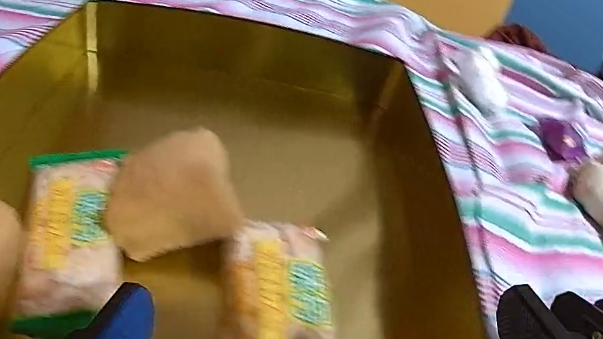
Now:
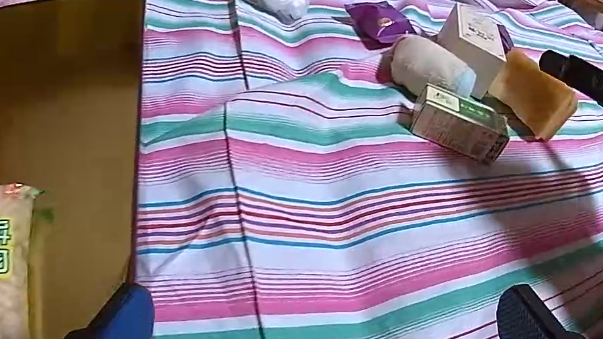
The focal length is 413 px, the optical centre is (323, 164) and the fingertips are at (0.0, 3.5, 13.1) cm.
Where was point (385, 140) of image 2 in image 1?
[573, 250]
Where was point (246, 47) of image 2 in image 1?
[470, 137]
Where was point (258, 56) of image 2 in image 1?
[479, 148]
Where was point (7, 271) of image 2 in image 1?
[331, 323]
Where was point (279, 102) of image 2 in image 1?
[514, 203]
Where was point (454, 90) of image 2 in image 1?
out of view
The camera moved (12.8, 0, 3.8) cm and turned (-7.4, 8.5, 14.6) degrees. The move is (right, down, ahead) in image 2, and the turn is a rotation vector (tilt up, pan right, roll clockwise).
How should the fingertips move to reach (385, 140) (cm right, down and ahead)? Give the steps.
Match in image 1: (573, 250)
Lens distortion: too large to triangulate
Depth by eye ≈ 29.1 cm
Right of the camera = (x − centre x) × depth / focal length = (385 − 323) × 29.1 / 413 = 4.4 cm
Down from the camera = (y − centre y) × depth / focal length = (140 − 164) × 29.1 / 413 = -1.7 cm
From the fingertips = (right, down, depth) − fingertips = (4.4, -1.7, 29.1) − (0.0, 3.5, 13.1) = (4.4, -5.2, 16.0) cm
Between the fingers? no
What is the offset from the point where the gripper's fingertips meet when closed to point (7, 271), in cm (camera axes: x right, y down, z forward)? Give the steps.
Match in image 1: (331, 323)
Lens distortion: too large to triangulate
Depth by eye ≈ 13.6 cm
Right of the camera ≈ -13.7 cm
Down from the camera ≈ 4.6 cm
From the fingertips = (right, down, depth) − fingertips = (-13.7, 4.6, 13.6) − (0.0, 3.5, 13.1) = (-13.7, 1.1, 0.5) cm
Between the fingers? no
